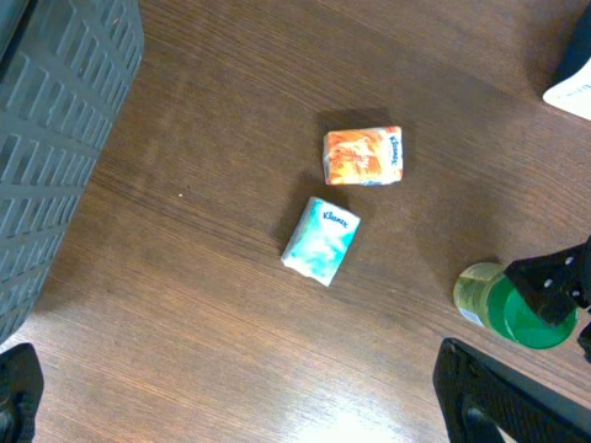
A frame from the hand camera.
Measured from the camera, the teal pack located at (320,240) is 39.3cm away.
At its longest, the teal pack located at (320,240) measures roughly 7.5cm.
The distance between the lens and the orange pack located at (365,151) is 39.5cm.
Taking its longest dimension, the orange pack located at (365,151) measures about 7.8cm.
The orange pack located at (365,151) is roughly 5.5cm across.
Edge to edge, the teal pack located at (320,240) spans 5.3cm.
